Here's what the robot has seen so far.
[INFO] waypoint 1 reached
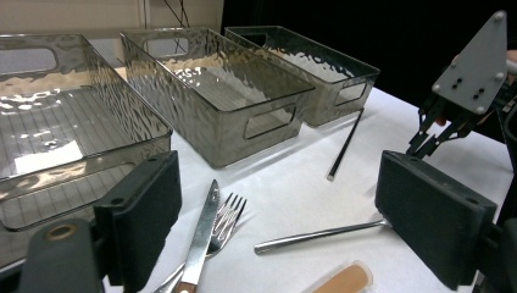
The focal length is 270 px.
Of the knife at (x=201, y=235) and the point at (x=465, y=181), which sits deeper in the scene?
The point at (x=465, y=181)
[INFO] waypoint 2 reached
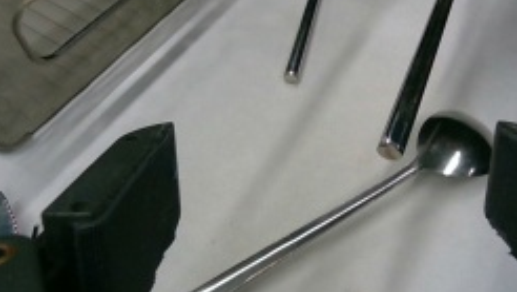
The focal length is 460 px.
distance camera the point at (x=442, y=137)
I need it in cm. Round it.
Roughly 20 cm
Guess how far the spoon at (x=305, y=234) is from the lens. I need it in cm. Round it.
Roughly 19 cm
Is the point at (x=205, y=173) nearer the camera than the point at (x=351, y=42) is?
Yes
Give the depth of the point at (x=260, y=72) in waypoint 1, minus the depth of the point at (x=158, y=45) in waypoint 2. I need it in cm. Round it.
16 cm
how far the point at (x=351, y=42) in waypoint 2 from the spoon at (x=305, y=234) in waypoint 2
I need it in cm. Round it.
Roughly 12 cm
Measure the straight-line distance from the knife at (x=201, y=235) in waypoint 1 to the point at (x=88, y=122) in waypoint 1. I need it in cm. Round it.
Roughly 22 cm
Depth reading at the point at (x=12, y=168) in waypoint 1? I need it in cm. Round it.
Roughly 25 cm
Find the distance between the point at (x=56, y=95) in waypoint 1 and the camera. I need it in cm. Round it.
Roughly 36 cm
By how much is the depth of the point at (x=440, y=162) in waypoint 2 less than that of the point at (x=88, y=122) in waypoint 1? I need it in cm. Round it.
13 cm
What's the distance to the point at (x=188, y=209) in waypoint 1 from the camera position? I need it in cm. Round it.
Roughly 25 cm
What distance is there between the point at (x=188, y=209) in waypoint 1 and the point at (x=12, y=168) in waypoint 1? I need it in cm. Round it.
Roughly 17 cm
